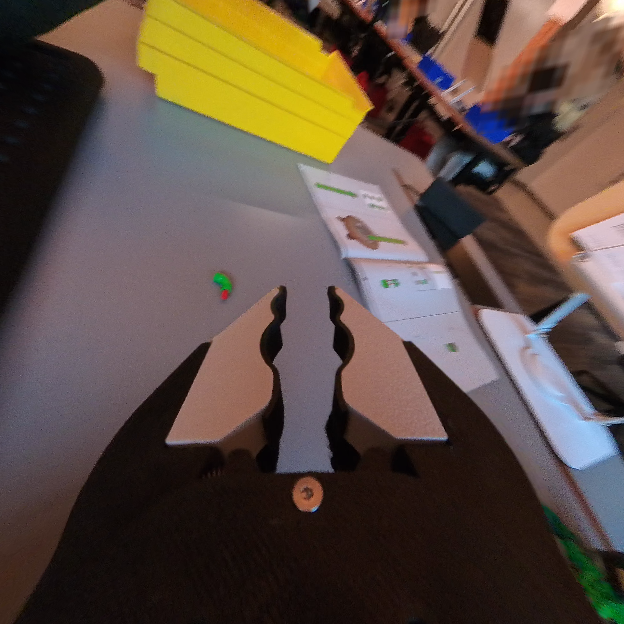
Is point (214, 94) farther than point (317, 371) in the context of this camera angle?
Yes

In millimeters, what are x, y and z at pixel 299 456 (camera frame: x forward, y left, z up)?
(186, 9, -103)

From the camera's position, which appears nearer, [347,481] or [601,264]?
[347,481]

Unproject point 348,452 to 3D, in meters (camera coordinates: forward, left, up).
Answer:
(0.202, -0.028, -0.109)

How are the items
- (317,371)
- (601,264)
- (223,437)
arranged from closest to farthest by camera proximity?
(223,437) < (317,371) < (601,264)

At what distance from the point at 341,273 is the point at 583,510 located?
0.373 metres

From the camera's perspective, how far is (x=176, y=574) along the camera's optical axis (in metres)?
0.041

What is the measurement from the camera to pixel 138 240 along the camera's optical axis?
0.217m

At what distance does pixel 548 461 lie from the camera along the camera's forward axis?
303 millimetres

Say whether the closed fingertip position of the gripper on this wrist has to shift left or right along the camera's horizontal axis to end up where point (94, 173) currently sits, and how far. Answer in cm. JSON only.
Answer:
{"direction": "left", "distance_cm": 19.1}

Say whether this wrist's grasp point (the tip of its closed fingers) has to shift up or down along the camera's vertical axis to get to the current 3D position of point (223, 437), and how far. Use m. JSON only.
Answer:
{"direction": "down", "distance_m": 0.044}

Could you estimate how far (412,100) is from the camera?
267.1 centimetres

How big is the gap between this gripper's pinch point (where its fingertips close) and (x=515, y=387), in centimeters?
36.4

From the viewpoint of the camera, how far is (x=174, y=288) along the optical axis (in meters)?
0.210

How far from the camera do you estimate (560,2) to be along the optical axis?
2238mm

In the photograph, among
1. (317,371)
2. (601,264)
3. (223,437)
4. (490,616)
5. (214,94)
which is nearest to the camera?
(490,616)

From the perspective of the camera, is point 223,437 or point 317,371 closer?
point 223,437

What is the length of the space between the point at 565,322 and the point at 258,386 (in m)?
3.756

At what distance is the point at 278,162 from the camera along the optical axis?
387 mm

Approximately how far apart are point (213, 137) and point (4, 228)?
0.862ft

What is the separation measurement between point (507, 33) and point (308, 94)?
22.611ft

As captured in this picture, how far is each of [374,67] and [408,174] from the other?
11.007ft

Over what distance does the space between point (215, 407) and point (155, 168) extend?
0.965ft

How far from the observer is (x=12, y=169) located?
178 millimetres

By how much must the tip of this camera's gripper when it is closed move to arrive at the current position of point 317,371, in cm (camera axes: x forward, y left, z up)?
(7.6, -0.6, -6.6)

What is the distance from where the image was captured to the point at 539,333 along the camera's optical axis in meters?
0.432

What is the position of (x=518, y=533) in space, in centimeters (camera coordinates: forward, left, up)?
(4.8, -3.8, -4.1)
